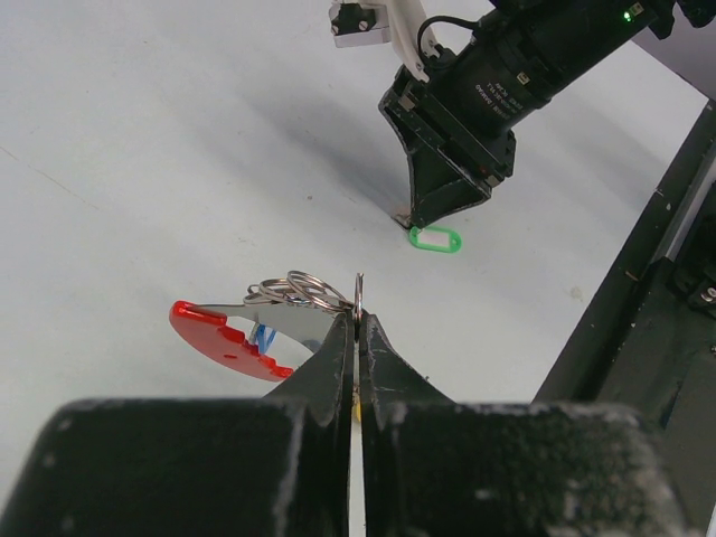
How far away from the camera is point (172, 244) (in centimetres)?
33.1

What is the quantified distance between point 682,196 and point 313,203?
17.15 inches

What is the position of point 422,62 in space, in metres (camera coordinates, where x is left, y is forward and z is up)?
(-0.038, 0.272, 0.131)

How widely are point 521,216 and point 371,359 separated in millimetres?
364

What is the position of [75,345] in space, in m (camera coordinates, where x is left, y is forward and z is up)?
(0.190, 0.287, -0.049)

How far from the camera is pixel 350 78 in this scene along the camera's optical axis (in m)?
0.442

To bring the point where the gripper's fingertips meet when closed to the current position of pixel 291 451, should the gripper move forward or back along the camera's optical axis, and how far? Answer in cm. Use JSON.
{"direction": "back", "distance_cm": 11.6}

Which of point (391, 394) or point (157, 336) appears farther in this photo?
point (157, 336)

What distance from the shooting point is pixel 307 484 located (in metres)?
0.043

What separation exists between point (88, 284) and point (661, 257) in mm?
518

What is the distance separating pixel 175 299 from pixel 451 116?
22.9 cm

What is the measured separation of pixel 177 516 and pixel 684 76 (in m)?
0.840

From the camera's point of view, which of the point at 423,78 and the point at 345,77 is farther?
the point at 345,77

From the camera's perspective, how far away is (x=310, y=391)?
84mm

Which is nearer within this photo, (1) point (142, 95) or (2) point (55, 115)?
(2) point (55, 115)

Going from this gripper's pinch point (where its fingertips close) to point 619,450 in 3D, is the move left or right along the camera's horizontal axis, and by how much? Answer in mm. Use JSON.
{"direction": "right", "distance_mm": 21}

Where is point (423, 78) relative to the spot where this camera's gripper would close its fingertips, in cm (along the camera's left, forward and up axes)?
(-4.1, 12.5, 13.9)

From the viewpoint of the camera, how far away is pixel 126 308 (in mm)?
305

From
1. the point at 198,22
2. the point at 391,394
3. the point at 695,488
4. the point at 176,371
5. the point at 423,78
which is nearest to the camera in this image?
the point at 391,394

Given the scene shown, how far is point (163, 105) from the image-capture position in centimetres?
37.9

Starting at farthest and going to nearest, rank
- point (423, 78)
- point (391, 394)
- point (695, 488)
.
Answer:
point (695, 488) > point (423, 78) > point (391, 394)

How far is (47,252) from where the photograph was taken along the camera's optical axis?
0.307 meters

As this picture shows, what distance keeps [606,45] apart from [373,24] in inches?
5.26

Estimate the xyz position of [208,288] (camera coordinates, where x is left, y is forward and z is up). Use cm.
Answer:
(11.4, 32.4, -1.2)

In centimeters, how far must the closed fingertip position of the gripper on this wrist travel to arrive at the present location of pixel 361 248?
21.9

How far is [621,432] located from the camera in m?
0.033

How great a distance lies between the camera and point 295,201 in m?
0.370
